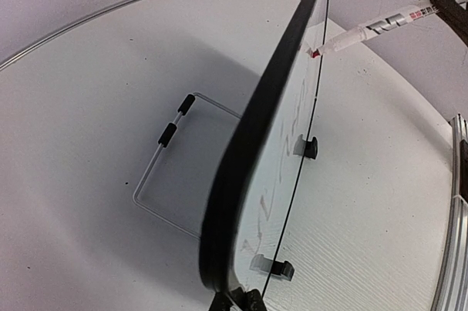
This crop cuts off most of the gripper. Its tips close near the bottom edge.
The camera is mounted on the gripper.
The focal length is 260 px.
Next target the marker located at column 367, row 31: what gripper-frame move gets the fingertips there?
7.1 centimeters right, 10.3 centimeters up and 8.2 centimeters forward
